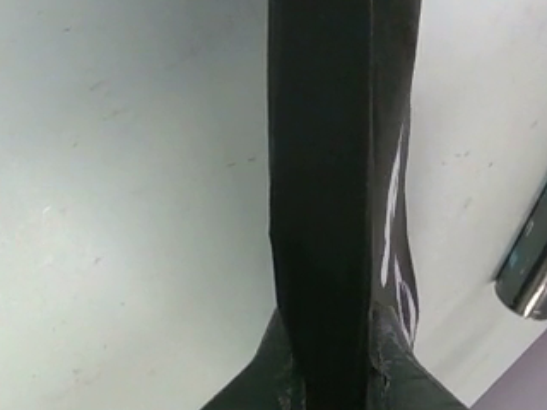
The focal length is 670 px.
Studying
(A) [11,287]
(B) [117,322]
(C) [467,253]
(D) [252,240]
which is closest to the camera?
(A) [11,287]

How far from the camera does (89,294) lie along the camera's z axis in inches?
11.92

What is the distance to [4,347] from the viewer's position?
290 mm

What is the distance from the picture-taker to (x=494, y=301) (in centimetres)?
71.3

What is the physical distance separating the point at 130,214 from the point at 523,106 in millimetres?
314

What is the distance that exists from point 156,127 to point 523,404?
0.910 metres

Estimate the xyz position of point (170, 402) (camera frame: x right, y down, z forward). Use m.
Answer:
(-0.061, 0.117, 0.399)

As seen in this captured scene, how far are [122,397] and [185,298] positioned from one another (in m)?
0.069

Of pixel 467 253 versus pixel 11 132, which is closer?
pixel 11 132

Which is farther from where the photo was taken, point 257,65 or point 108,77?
point 257,65

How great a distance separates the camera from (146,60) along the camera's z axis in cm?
24.8

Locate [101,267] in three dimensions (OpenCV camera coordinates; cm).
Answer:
(-7.3, 2.7, 29.7)

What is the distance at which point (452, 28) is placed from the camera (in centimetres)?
35.8

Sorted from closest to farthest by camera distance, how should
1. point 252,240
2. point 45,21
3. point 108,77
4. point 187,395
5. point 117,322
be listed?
point 45,21 < point 108,77 < point 117,322 < point 252,240 < point 187,395

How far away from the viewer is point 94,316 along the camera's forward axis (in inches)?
12.31

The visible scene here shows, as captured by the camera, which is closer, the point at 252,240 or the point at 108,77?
the point at 108,77

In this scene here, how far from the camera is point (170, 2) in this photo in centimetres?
24.0

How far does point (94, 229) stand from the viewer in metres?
0.281

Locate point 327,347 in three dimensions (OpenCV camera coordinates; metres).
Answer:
(0.009, 0.024, 0.112)

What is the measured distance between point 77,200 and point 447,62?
8.60 inches

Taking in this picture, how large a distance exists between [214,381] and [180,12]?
251 millimetres

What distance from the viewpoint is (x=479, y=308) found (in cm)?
69.7

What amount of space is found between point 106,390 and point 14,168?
0.155 metres
